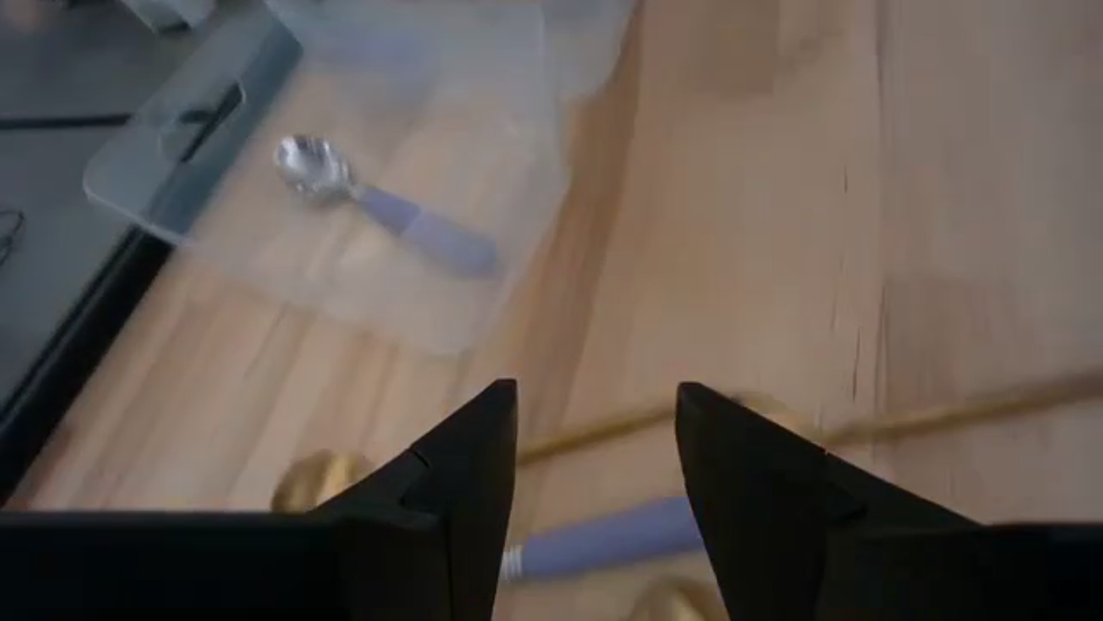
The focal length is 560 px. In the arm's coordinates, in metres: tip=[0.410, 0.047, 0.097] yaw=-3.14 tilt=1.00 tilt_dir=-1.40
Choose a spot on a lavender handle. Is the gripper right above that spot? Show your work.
Lavender handle: pixel (648, 532)
Where the gripper would land: (662, 537)
Offset right in the image ≈ -0.004 m
Offset up in the image ≈ 0.002 m
Image right, in the arm's axes = (cos(yaw), sin(yaw)) = (cos(-3.14), sin(-3.14)) = (-1.000, -0.002)
Image up, in the arm's axes = (-sin(yaw), cos(yaw)) = (0.002, -1.000)
Move = offset right × image right + offset up × image up = -0.004 × (-1.000, -0.002) + 0.002 × (0.002, -1.000) = (0.004, -0.002) m
New position = tip + move = (0.410, 0.047) + (0.004, -0.002) = (0.414, 0.045) m
Length of the move = √(0.004² + (-0.002)²) = 0.004 m
Lined up (within 0.02 m)? 0.004 < 0.02, so yes
